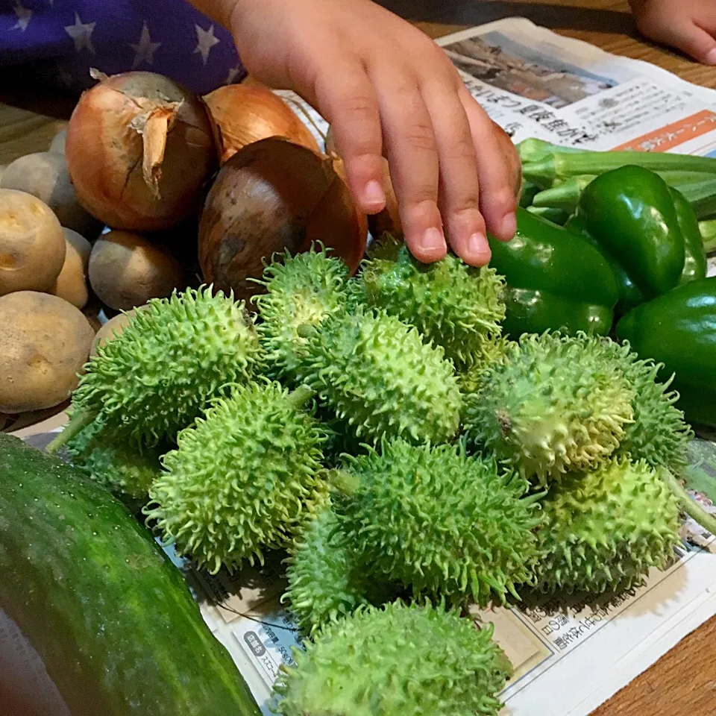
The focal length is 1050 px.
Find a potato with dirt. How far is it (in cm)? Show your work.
Position in the image: (131, 270)
Endpoints: (89, 263), (183, 278)
Size in the image = sqrt((183 - 89)^2 + (278 - 263)^2) = 95 px
True size: about 3.9 cm
Depth = focal length * true size / size in the image = 1050 * 3.9 / 95 = 43.1 cm
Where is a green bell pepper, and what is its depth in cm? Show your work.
Position in the image: (636, 227)
Endpoints: (608, 171), (669, 288)
Size in the image = sqrt((669 - 608)^2 + (288 - 171)^2) = 132 px
True size: about 5.5 cm
Depth = focal length * true size / size in the image = 1050 * 5.5 / 132 = 43.8 cm
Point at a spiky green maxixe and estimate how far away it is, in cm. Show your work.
Position in the image: (165, 366)
Endpoints: (48, 447), (246, 314)
Size in the image = sqrt((246 - 48)^2 + (447 - 314)^2) = 239 px
True size: about 7.9 cm
Depth = focal length * true size / size in the image = 1050 * 7.9 / 239 = 34.7 cm
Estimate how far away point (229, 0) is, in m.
0.452
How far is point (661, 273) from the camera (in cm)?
43.6
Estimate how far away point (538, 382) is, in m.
0.327
